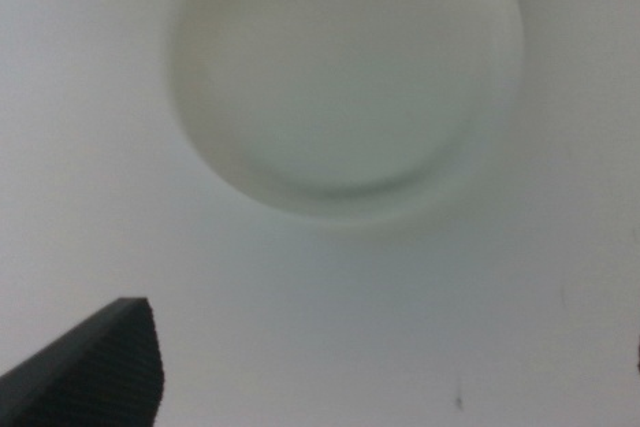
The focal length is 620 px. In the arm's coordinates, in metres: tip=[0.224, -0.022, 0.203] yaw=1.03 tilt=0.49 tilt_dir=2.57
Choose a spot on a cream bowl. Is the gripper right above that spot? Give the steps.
Cream bowl: pixel (343, 71)
Where the gripper would land: (380, 289)
Gap right in the picture ≈ -0.015 m
Gap up in the picture ≈ 0.119 m
Picture right, in the arm's axes = (cos(yaw), sin(yaw)) = (cos(1.03), sin(1.03)) = (0.515, 0.857)
Picture up, in the arm's axes = (-sin(yaw), cos(yaw)) = (-0.857, 0.515)
Move = gap right × picture right + gap up × picture up = -0.015 × (0.515, 0.857) + 0.119 × (-0.857, 0.515) = (-0.110, 0.048) m
Target = tip + move = (0.224, -0.022) + (-0.110, 0.048) = (0.114, 0.026) m
Length of the move = √((-0.110)² + 0.048²) = 0.120 m
Lined up (within 0.02 m)? 0.120 ≥ 0.02, so no
